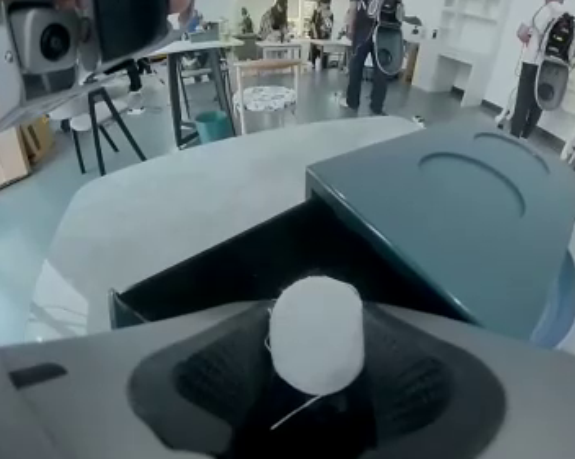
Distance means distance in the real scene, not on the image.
Q: How far do you reckon the point at [247, 142] is from the point at [329, 100]?
A: In the real scene, the point at [247, 142] and the point at [329, 100] are separated by 2.75m, point to point.
Q: Checking: how far is the point at [324, 103] from my camera right now?
A: From the look of it, the point at [324, 103] is 2.60m from the camera.
Q: How far away does the point at [531, 187] sit from the point where this was shot?
A: The point at [531, 187] is at a depth of 0.13m.
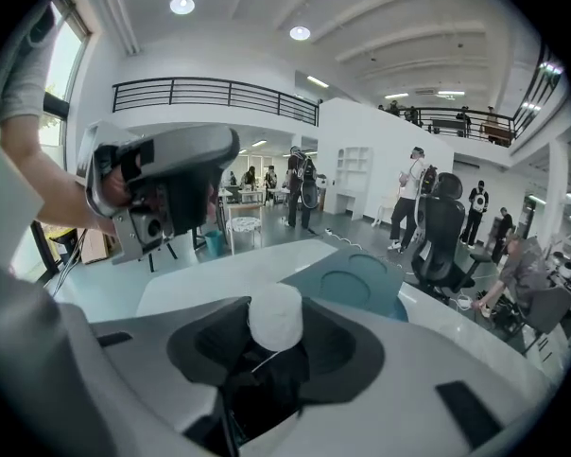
Q: How far do you reckon the teal lid at [355, 272] is from the point at [245, 272]?
A: In the real scene, the teal lid at [355, 272] and the point at [245, 272] are separated by 0.28m, point to point.
Q: Checking: how far is the teal lid at [355, 272] from my camera right now?
A: From the look of it, the teal lid at [355, 272] is 0.24m from the camera.
Q: How far away does the point at [373, 174] sit from the point where this was shot?
A: The point at [373, 174] is at a depth of 3.23m.
